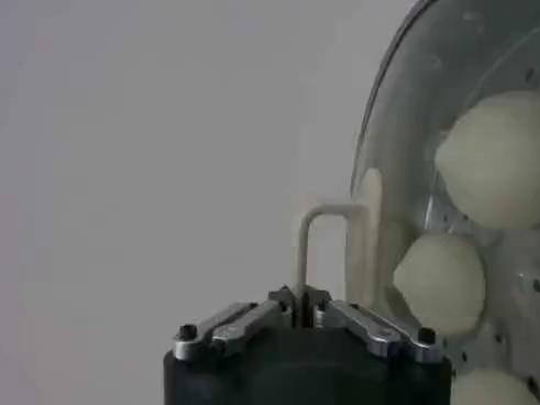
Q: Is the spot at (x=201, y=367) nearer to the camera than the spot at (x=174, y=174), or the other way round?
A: spot at (x=201, y=367)
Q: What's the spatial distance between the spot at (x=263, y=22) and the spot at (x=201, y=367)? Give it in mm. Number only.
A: 454
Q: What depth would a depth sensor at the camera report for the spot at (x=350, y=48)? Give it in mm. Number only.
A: 462
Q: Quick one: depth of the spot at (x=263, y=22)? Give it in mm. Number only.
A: 471
